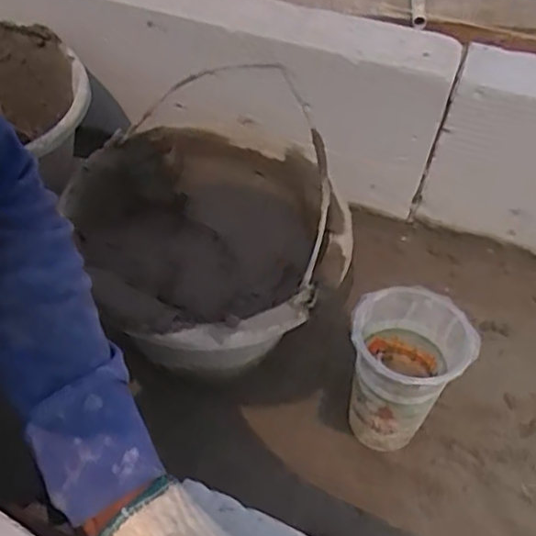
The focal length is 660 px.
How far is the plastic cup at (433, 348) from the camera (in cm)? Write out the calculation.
Opposite edges: (393, 286), (393, 451)
True size ≈ 14.6 cm
Size in the image = 451 − 286 = 165 px
Depth = focal length × true size / size in the image = 660 × 14.6 / 165 = 58.4 cm
